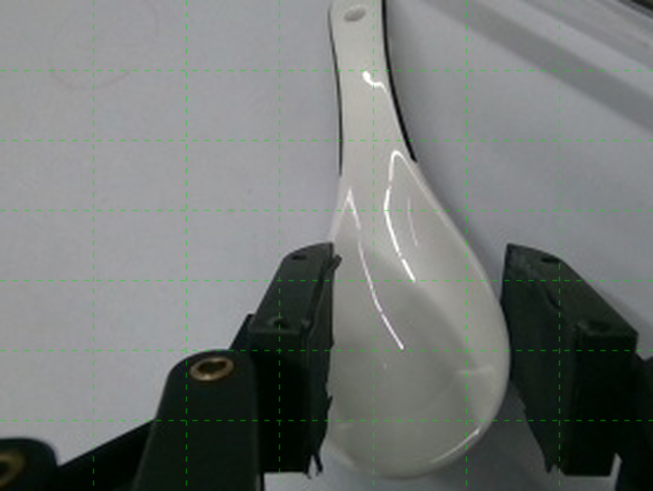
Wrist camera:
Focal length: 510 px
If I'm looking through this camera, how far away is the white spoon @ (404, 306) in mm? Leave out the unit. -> 92
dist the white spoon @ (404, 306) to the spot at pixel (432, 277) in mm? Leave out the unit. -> 7
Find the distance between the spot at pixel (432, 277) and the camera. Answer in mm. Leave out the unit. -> 92
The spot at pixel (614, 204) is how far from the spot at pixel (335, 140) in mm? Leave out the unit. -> 71
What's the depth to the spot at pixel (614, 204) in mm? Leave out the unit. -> 114
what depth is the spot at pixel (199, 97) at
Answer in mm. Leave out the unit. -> 156
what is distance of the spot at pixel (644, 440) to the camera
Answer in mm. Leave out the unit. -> 58
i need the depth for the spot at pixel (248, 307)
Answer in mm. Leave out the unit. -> 127
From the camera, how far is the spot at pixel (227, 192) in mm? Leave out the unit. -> 141
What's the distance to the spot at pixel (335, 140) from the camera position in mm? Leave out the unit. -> 138
